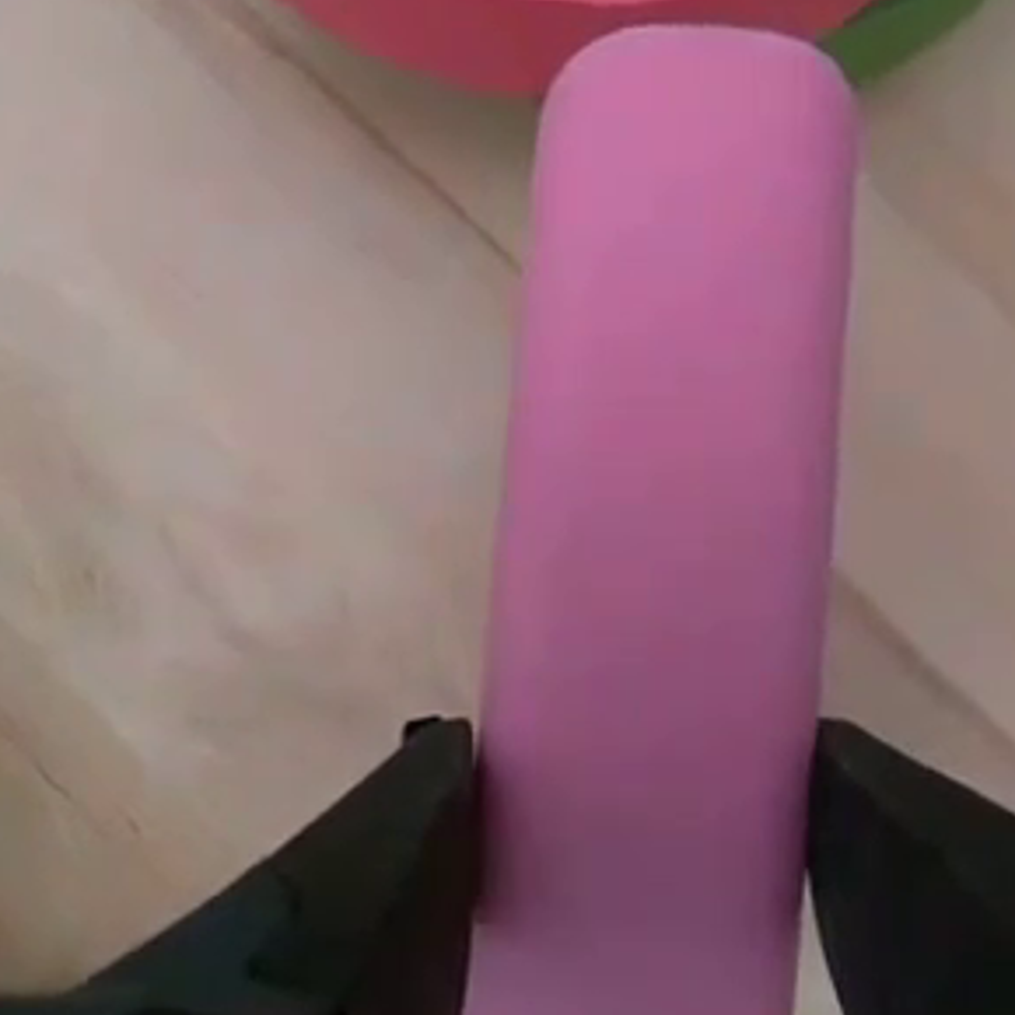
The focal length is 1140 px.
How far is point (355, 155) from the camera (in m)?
0.17
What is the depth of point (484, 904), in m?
0.10
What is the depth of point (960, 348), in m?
0.17
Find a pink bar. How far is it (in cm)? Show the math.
Location: (670, 470)
Edges: (496, 608), (820, 636)
Apparent span = sqrt((820 - 496)^2 + (636 - 608)^2) = 325 px
Real span: about 2.9 cm
Depth = focal length * real span / apparent span = 1140 * 2.9 / 325 = 10.2 cm
